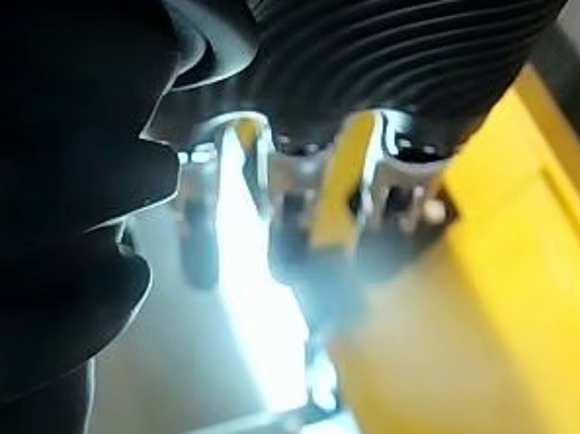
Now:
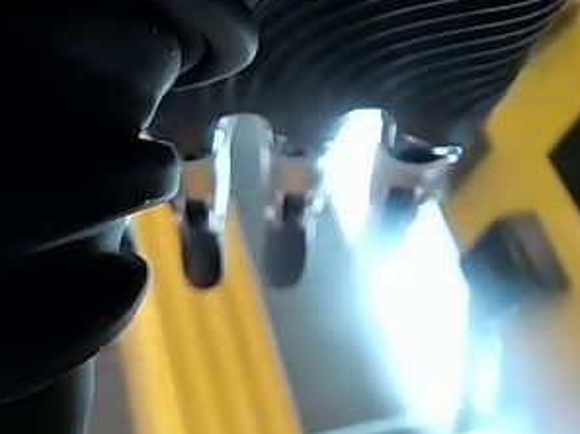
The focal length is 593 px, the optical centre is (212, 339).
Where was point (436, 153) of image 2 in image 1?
on the gripper
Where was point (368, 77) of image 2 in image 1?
on the gripper
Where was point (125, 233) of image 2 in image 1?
on the gripper
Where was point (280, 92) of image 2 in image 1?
on the gripper
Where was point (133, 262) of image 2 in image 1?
on the gripper
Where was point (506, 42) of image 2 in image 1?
on the gripper
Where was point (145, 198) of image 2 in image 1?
on the gripper
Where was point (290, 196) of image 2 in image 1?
on the gripper
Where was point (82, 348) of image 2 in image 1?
on the gripper
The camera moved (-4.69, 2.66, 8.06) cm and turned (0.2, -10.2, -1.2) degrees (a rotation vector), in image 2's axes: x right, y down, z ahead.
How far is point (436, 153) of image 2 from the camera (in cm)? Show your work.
In image 1: it moves with the camera, so can't triangulate
Depth ≈ 12.5 cm
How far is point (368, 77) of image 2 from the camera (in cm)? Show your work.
In image 1: it moves with the camera, so can't triangulate
Depth ≈ 9.8 cm
